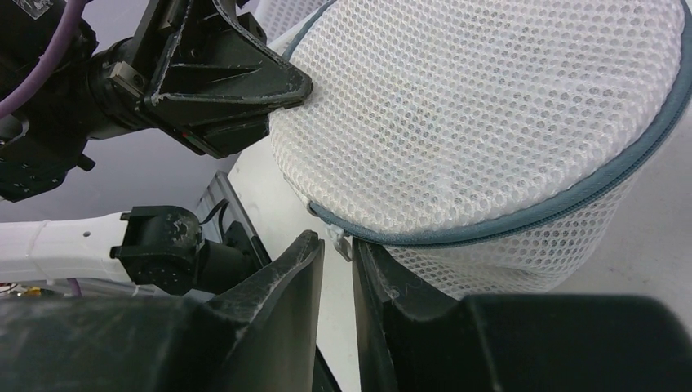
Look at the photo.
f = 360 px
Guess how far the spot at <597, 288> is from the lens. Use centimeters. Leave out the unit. 19.4
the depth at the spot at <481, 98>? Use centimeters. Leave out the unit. 13.5
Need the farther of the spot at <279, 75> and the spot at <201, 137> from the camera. spot at <201, 137>
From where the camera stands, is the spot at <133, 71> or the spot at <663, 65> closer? spot at <663, 65>
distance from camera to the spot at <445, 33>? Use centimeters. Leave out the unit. 15.4
